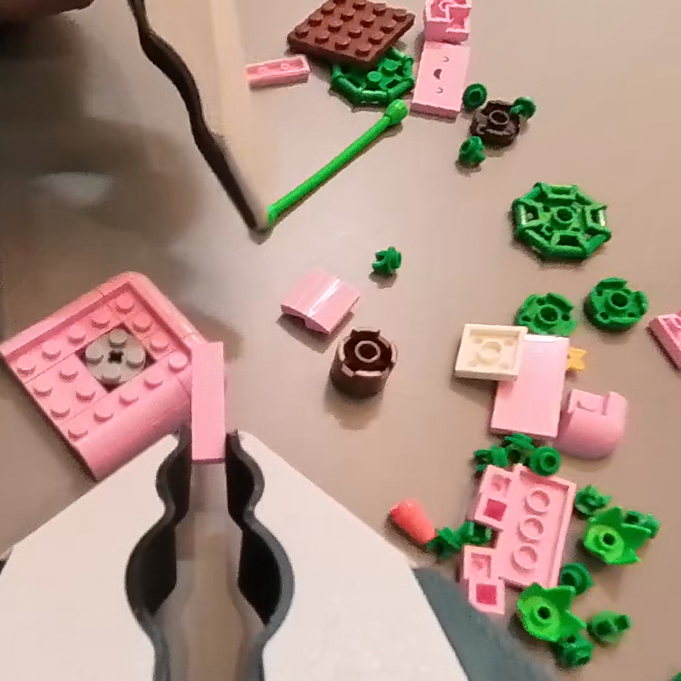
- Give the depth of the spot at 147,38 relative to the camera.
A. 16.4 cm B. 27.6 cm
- A
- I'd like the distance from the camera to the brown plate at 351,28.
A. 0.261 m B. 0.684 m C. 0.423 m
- A
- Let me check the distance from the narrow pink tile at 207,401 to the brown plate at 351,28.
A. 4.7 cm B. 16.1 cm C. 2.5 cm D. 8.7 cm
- B
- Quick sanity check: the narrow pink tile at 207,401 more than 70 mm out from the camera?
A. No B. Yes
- B
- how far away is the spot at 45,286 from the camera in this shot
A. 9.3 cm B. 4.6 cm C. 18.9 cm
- C
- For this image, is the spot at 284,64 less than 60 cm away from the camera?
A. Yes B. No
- A
